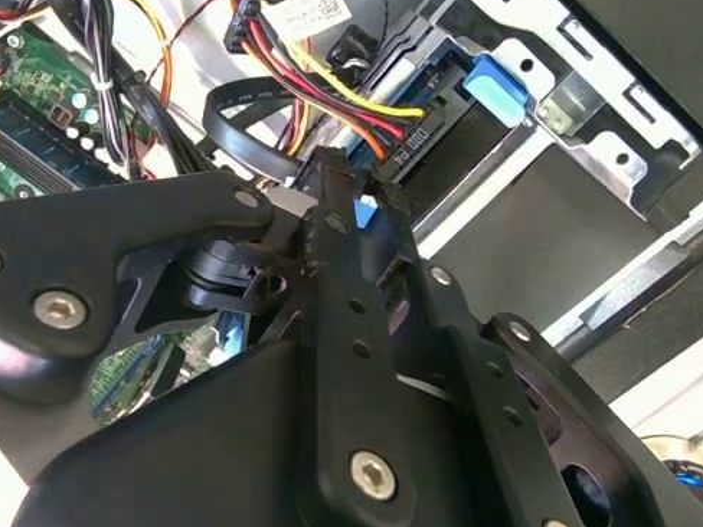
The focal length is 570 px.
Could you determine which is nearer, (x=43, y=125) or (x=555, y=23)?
(x=555, y=23)

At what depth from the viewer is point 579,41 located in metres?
0.13

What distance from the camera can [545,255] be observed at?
8.87 inches

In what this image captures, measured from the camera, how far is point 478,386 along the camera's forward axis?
0.09 meters

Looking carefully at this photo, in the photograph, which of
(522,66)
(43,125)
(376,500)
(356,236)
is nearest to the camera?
(376,500)

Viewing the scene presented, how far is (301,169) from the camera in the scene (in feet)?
0.52

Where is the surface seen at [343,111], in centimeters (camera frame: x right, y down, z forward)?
(-0.2, -4.1, 15.3)

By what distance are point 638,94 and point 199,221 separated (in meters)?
0.10

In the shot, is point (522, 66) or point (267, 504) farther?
point (522, 66)

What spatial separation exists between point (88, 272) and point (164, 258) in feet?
0.06

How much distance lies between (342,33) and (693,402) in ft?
1.05

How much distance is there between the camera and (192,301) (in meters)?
0.10

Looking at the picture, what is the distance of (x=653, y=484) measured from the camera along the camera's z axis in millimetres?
93

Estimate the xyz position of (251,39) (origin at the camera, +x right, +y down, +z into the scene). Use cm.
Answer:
(-2.9, -6.5, 16.1)

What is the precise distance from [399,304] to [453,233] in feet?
0.17

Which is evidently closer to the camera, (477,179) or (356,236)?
(356,236)

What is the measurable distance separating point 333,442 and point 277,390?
0.01 m

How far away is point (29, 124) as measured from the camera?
0.28 m

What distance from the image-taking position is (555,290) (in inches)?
8.03

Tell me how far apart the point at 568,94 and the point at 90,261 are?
128 millimetres

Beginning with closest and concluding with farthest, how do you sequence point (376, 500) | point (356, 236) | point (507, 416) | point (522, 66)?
point (376, 500)
point (507, 416)
point (356, 236)
point (522, 66)

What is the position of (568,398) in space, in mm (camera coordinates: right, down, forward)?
(39, 24, 107)

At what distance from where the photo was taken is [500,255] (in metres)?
0.26
